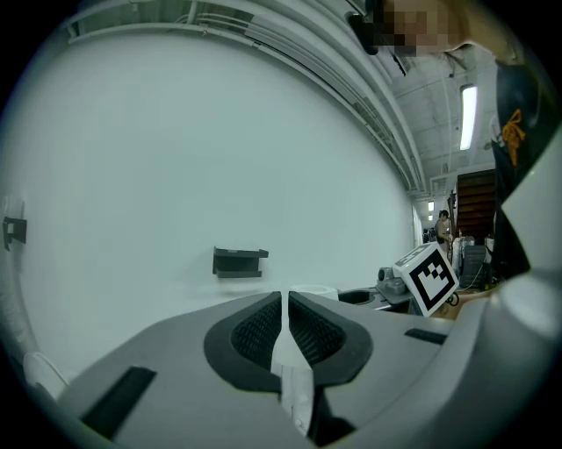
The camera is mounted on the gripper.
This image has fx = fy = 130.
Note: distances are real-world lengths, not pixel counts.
Straight-line distance, pixel x=184, y=197 to pixel x=392, y=302: 56.5 cm.
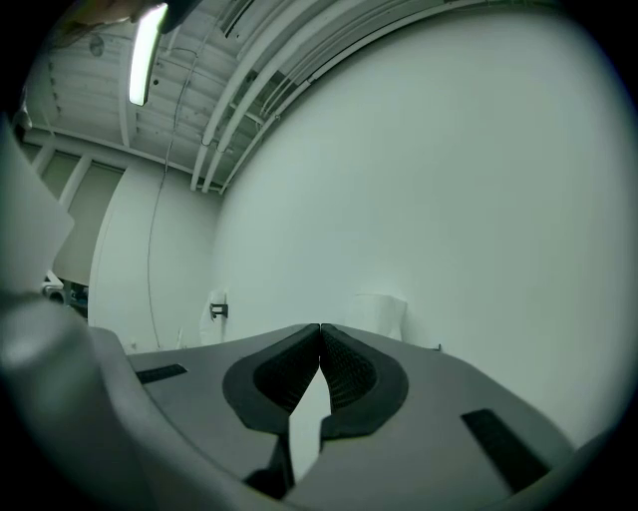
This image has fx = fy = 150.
Straight-line distance, pixel x=365, y=276 to pixel x=277, y=318: 37.3 cm.
